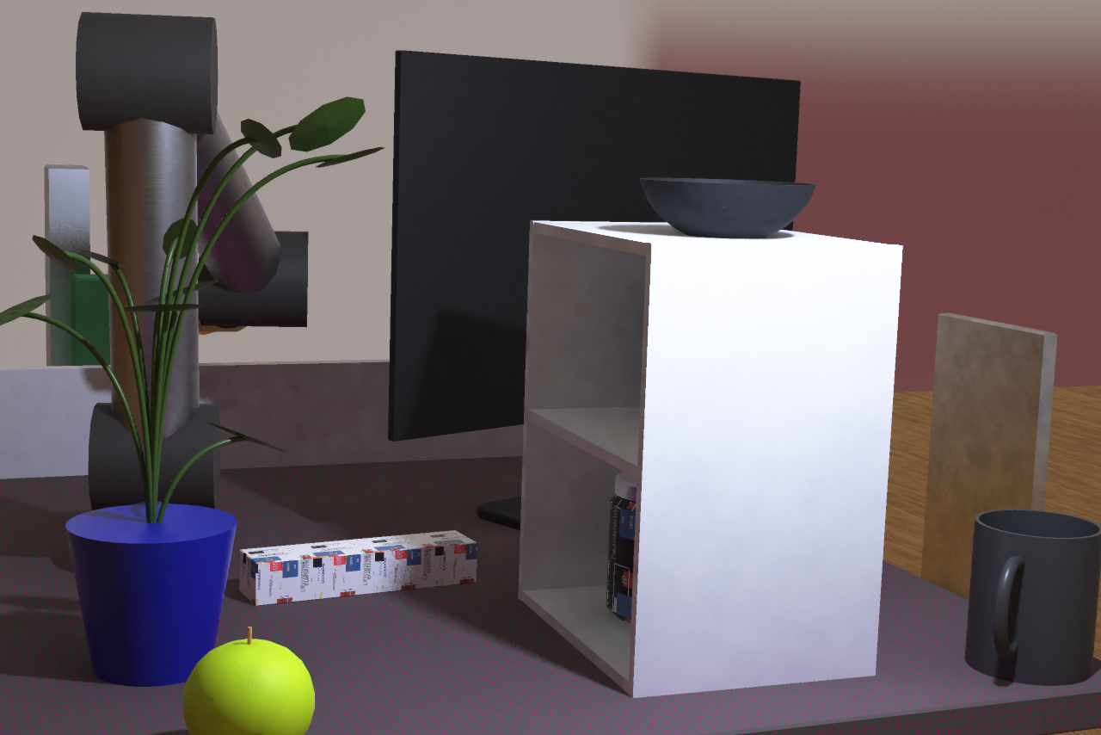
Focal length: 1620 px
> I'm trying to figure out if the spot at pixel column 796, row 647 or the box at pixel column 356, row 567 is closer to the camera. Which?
The spot at pixel column 796, row 647.
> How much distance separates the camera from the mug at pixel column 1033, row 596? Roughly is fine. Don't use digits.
One hundred fifteen centimetres.
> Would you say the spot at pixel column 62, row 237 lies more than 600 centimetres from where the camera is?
No.
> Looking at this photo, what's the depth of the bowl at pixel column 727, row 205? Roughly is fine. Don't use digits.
One hundred eleven centimetres.
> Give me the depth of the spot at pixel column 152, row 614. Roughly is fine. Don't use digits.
One hundred eight centimetres.
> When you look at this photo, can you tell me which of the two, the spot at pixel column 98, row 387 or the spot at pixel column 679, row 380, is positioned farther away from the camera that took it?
The spot at pixel column 98, row 387.
